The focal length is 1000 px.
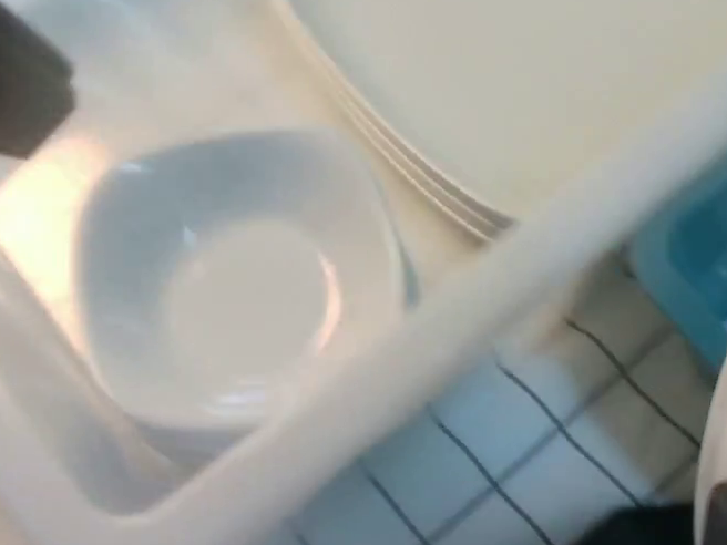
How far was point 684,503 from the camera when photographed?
0.418m

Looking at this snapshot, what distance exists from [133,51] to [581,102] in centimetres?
25.2

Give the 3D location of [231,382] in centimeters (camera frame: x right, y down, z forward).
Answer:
(-5.1, 4.2, 38.8)

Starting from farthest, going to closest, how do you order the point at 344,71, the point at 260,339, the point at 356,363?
the point at 344,71, the point at 260,339, the point at 356,363

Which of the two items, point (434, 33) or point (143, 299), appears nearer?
point (143, 299)

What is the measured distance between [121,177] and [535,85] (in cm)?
19.7

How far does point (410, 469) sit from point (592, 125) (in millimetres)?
178

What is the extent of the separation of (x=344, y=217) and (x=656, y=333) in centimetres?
16.1

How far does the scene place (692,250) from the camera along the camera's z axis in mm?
399

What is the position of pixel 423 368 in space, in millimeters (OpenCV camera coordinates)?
(19, 30, 314)

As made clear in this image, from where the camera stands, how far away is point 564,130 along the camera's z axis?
46.1 cm

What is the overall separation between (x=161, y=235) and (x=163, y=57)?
17.9 centimetres

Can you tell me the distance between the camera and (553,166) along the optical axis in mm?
449

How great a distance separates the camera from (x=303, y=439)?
0.306 m

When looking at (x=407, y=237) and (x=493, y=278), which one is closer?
(x=493, y=278)

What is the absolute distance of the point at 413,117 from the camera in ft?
1.552

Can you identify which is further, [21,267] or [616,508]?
[21,267]

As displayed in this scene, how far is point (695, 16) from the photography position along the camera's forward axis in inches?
19.03

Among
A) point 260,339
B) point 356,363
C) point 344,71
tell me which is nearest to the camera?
point 356,363

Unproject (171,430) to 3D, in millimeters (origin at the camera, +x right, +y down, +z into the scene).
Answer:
(-69, 57, 367)

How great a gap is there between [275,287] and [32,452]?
0.125 meters

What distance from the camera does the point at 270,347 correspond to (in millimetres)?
396

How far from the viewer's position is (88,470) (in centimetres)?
33.6
